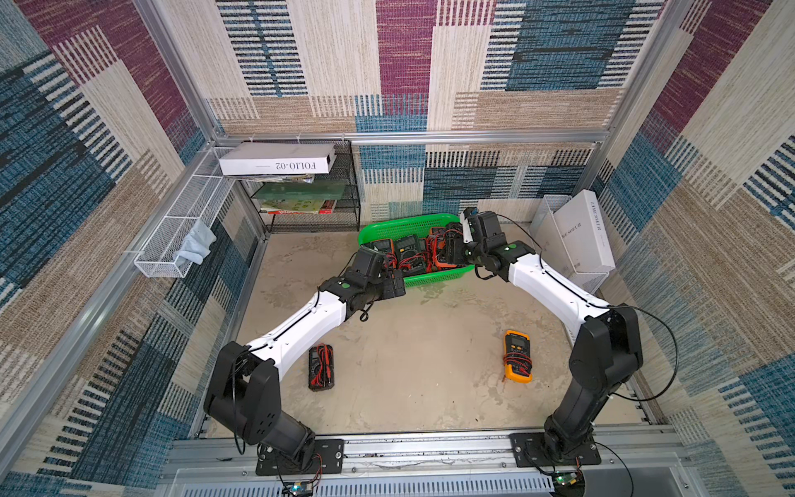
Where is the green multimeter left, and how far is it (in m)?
(410, 262), 0.999 m
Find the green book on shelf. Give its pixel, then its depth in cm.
(288, 189), 101.0 cm
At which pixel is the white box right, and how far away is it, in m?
(580, 225), 0.952 m
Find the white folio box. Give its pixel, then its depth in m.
(262, 158), 0.802 m
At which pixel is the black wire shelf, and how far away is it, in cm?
(329, 201), 106.6 cm
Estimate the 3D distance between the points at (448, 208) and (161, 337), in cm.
96.6
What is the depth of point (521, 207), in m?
1.22
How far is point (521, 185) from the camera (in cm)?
114.4
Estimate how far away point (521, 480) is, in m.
0.72
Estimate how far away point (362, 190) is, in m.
1.14
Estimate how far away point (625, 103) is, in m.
0.88
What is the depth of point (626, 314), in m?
0.48
